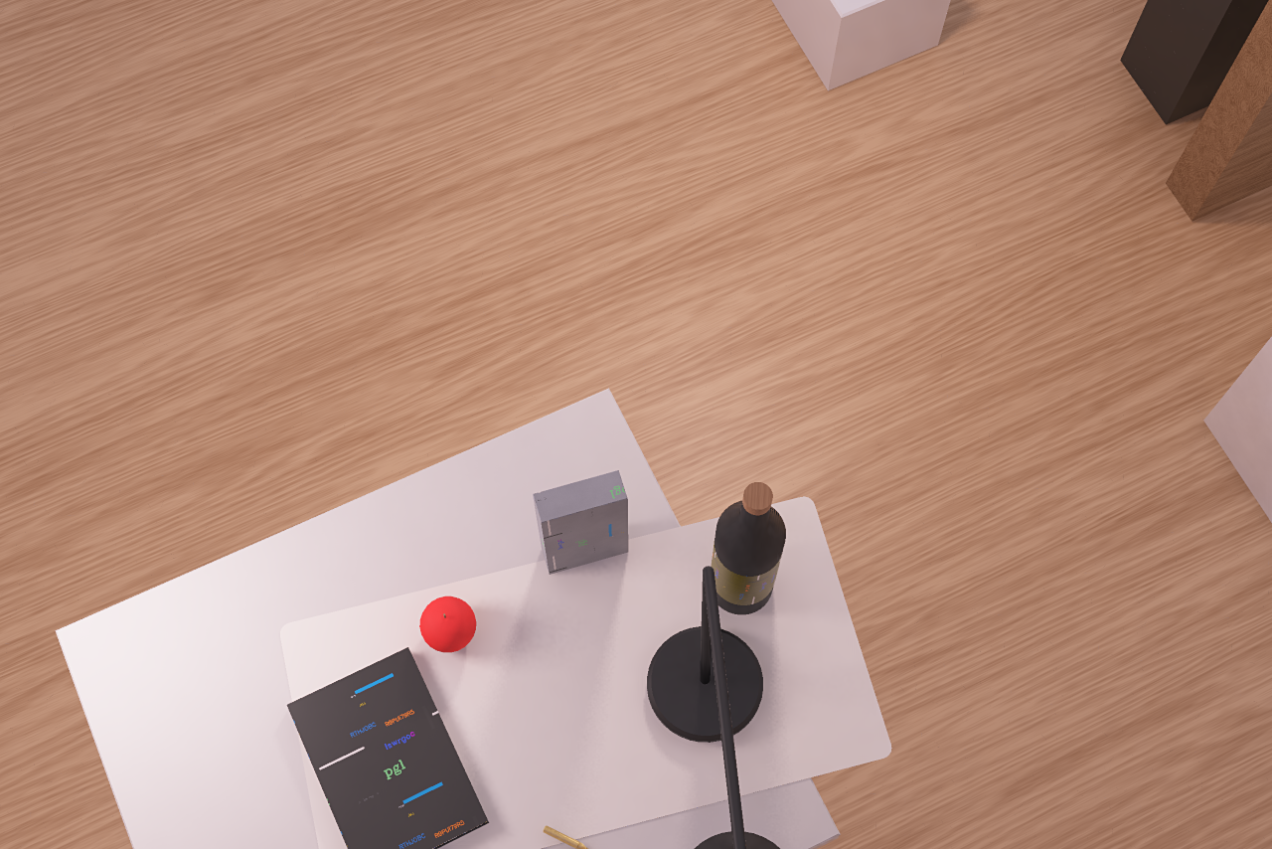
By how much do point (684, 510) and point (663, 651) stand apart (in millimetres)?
924

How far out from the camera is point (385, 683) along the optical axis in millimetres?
1905

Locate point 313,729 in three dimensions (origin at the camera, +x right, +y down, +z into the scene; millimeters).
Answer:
(-365, 345, 1885)

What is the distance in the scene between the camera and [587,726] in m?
1.901

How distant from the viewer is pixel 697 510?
283.2 centimetres

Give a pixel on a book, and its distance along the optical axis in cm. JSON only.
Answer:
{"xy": [387, 760], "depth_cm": 187.2}

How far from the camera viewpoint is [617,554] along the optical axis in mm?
1976

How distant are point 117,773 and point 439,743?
1.200ft

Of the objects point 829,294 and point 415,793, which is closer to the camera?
point 415,793

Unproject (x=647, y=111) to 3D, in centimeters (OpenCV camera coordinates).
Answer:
(2.2, -58.9, 313.8)

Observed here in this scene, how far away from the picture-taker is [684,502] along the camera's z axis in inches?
111.69

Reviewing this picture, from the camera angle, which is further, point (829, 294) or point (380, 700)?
point (829, 294)

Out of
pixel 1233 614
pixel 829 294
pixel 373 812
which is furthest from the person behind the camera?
pixel 829 294

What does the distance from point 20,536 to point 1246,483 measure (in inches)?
82.05

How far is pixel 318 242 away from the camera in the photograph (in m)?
3.031

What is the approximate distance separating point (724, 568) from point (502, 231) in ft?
4.475

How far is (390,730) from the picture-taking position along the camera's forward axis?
74.20 inches

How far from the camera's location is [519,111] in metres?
3.138
